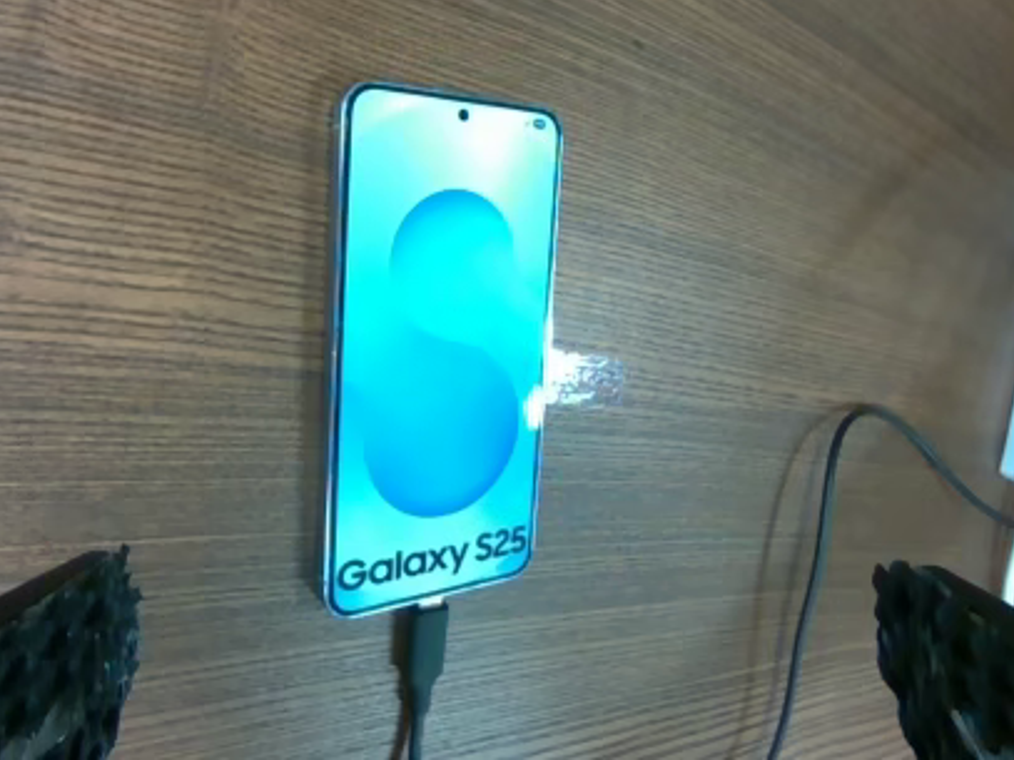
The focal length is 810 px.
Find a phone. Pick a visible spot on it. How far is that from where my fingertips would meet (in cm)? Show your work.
Where the fingertips would meet: at (516, 599), depth ≈ 9.5 cm
Phone: at (449, 183), depth ≈ 22.3 cm
Ahead = object depth − fingertip depth = 22.3 − 9.5 = 12.8 cm
Right of the fingertips ≈ -2.0 cm
Down from the fingertips ≈ -7.0 cm
Total distance = √(ahead² + right² + down²) = √(12.8² + (-2.0)² + (-7.0)²) = 14.7 cm
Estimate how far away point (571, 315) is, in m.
0.27
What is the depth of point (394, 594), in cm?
23.0
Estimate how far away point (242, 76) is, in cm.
19.4
